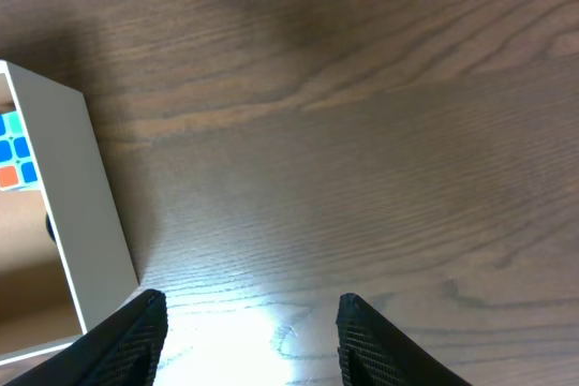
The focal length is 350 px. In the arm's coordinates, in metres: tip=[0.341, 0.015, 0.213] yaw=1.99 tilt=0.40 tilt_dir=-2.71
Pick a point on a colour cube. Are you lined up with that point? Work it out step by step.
Colour cube: pixel (6, 139)
Where the gripper would land: (251, 222)
Gap right in the image ≈ -0.183 m
Gap up in the image ≈ 0.066 m
Image right, in the arm's axes = (cos(yaw), sin(yaw)) = (cos(1.99), sin(1.99)) = (-0.407, 0.913)
Image up, in the arm's axes = (-sin(yaw), cos(yaw)) = (-0.913, -0.407)
Move = gap right × image right + gap up × image up = -0.183 × (-0.407, 0.913) + 0.066 × (-0.913, -0.407) = (0.014, -0.194) m
New position = tip + move = (0.341, 0.015) + (0.014, -0.194) = (0.355, -0.179) m
Distance to move = √(0.014² + (-0.194)²) = 0.195 m
Lined up (within 0.02 m)? 0.195 ≥ 0.02, so no
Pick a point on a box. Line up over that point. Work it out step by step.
Box: pixel (40, 288)
Where the gripper would land: (251, 222)
Gap right in the image ≈ -0.196 m
Gap up in the image ≈ -0.065 m
Image right, in the arm's axes = (cos(yaw), sin(yaw)) = (cos(1.99), sin(1.99)) = (-0.407, 0.913)
Image up, in the arm's axes = (-sin(yaw), cos(yaw)) = (-0.913, -0.407)
Move = gap right × image right + gap up × image up = -0.196 × (-0.407, 0.913) + (-0.065) × (-0.913, -0.407) = (0.139, -0.152) m
New position = tip + move = (0.341, 0.015) + (0.139, -0.152) = (0.480, -0.137) m
Distance to move = √(0.139² + (-0.152)²) = 0.206 m
Lined up already (within 0.02 m)? 0.206 ≥ 0.02, so no
